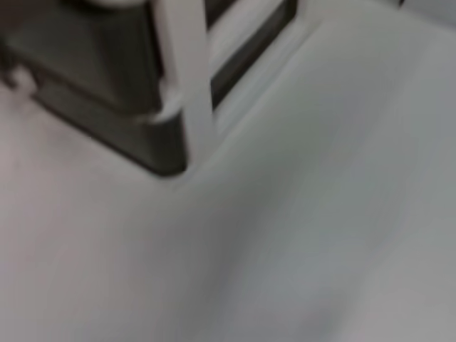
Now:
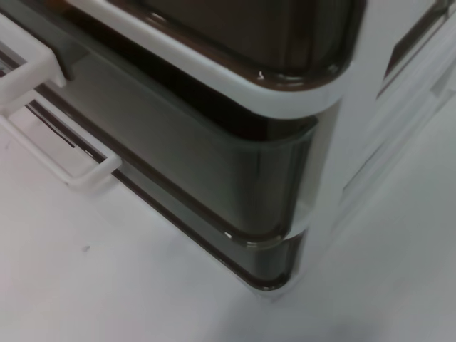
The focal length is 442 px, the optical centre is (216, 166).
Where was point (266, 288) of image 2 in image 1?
[166, 176]
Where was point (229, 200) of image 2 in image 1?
[108, 79]
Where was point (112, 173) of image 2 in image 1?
[32, 98]
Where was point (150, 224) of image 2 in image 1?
[70, 139]
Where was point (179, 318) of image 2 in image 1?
[100, 208]
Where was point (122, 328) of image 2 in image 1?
[52, 221]
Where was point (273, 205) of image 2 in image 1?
[139, 78]
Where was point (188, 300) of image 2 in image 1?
[106, 194]
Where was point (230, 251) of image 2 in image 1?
[132, 145]
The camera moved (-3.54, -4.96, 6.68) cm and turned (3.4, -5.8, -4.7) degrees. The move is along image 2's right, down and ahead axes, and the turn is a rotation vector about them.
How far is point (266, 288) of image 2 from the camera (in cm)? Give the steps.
Match in image 1: (166, 176)
Lens distortion: small
Without the rotation = (166, 176) rotated by (-3.4, 5.8, 4.7) degrees = (209, 200)
Shift in y = 200 - 288 = -88 px
Pixels from centre = 200 - 166 = 34 px
Depth = (focal length * move down - pixels from centre * move ahead) / shift = (442 * (-4.96) - 34 * 6.68) / (-88) = (-2192.32 - 227.12) / (-88) = -2419.44 / (-88) = 27.5 cm
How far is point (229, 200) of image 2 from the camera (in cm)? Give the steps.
Match in image 1: (108, 79)
Lens distortion: small
Without the rotation = (108, 79) rotated by (-3.4, 5.8, 4.7) degrees = (161, 101)
Shift in y = 101 - 200 = -99 px
Pixels from centre = 101 - 166 = -65 px
Depth = (focal length * move down - pixels from centre * move ahead) / shift = (442 * (-4.96) - (-65) * 6.68) / (-99) = (-2192.32 - (-434.2)) / (-99) = -1758.12 / (-99) = 17.8 cm
